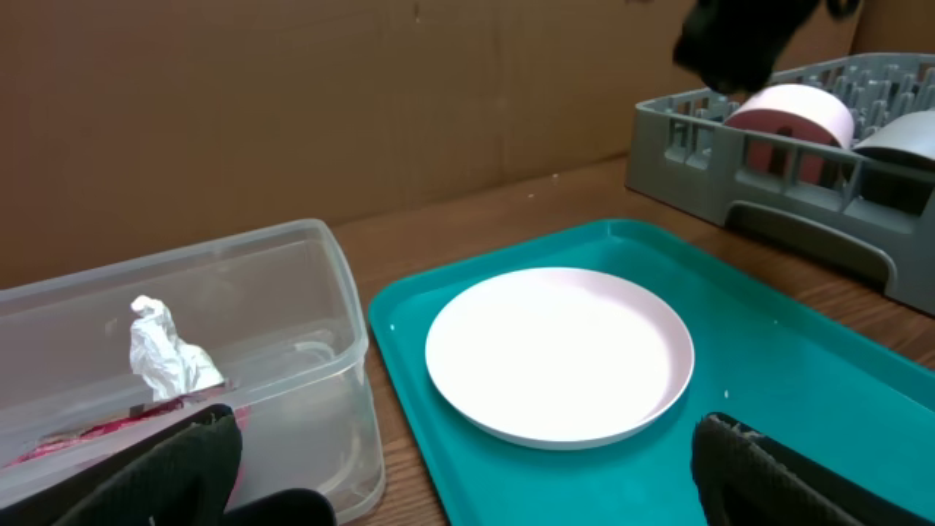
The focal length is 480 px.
From the image, the width of the round white plate is estimated at 18.1 centimeters.
The photo places the teal plastic tray at a depth of 31.7 centimeters.
